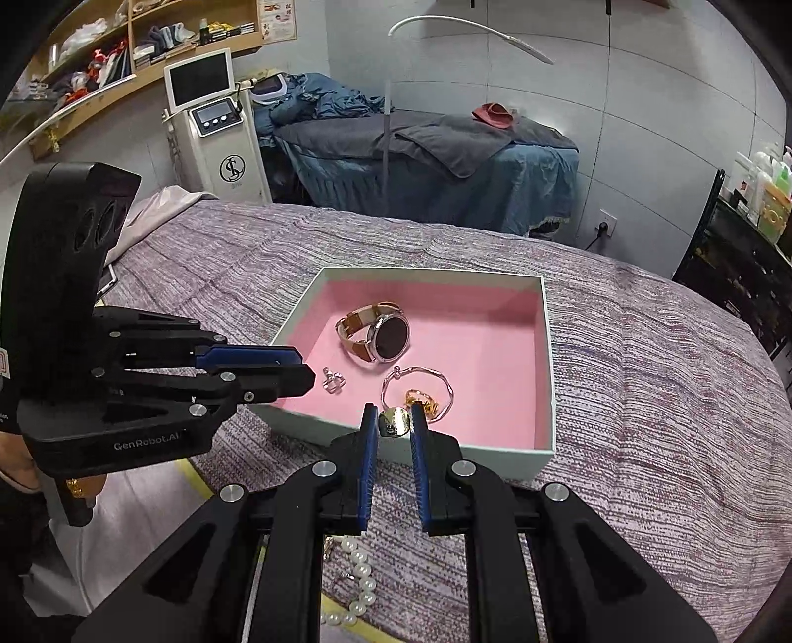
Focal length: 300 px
(1) Is the striped purple cover seen at (639, 398)'s pixel x-coordinate less than half the image width?
Solution: no
(2) Which side, right or left, should the arm veer to avoid clipping the striped purple cover seen at (639, 398)?
Solution: left
